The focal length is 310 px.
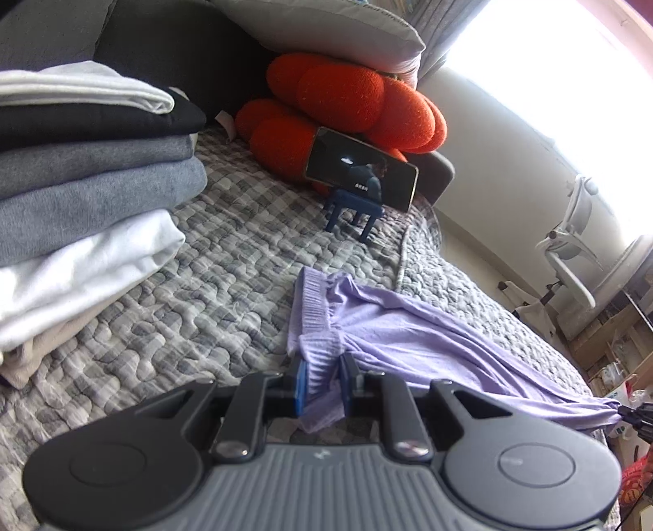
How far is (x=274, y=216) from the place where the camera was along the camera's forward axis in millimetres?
380

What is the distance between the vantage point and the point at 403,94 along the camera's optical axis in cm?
43.5

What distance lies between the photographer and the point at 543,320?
5.277 ft

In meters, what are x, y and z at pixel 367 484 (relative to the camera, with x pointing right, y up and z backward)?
(0.008, -0.042, -0.048)

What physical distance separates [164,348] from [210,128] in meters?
0.471

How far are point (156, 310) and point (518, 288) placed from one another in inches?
83.92

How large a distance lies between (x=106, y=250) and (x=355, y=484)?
18.2cm

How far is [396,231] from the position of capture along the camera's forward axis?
20.96 inches

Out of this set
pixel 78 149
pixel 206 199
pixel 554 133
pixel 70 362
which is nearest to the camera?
pixel 78 149

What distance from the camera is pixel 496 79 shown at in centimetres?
164.5

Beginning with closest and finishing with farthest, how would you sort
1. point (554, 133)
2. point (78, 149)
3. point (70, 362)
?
point (78, 149)
point (70, 362)
point (554, 133)

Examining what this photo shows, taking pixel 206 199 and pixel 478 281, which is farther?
pixel 478 281

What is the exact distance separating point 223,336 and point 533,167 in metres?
2.368

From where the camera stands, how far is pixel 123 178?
0.522ft

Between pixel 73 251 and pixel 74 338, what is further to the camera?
pixel 74 338

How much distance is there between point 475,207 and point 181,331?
7.461 feet

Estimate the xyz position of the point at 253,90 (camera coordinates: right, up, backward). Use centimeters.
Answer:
(-14.5, 35.6, -53.8)

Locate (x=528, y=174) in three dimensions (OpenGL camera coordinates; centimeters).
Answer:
(147.2, 69.6, -182.8)

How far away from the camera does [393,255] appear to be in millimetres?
426

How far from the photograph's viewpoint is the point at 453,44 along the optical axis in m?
1.491

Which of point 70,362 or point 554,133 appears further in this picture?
point 554,133

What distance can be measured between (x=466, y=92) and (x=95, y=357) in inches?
92.16

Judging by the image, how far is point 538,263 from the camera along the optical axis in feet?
6.681
